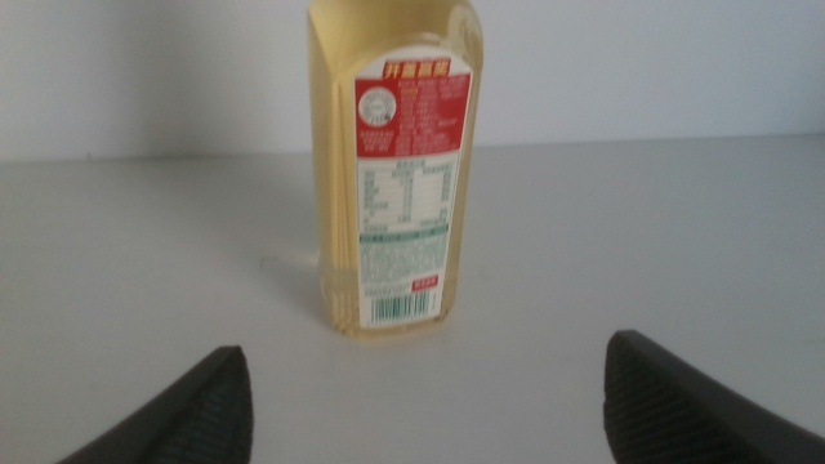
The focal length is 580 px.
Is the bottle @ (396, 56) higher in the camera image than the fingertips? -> Yes.
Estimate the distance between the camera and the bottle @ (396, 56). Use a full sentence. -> The bottle is at a depth of 20 centimeters.
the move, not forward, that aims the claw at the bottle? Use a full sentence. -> The alignment correction needed for the bottle in the tool frame is 1 centimeter left and 6 centimeters up.
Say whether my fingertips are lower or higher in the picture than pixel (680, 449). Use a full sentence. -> The fingertips are higher in the picture.
